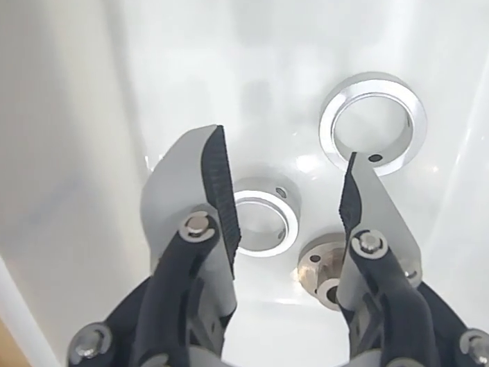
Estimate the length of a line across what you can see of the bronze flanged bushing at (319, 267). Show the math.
True size: about 3.9 cm
Edges: (316, 299), (323, 234)
Apparent size = sqrt((323 - 316)^2 + (299 - 234)^2) = 65 px
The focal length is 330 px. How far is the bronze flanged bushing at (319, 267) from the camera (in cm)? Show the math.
Distance = focal length * true size / apparent size = 330 * 3.9 / 65 = 19.8 cm
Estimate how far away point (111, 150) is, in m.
0.188
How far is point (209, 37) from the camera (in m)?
0.155
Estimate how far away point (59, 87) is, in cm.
16.7
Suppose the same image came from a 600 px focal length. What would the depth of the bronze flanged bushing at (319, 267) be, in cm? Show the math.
Distance = focal length * true size / apparent size = 600 * 3.9 / 65 = 36.0 cm
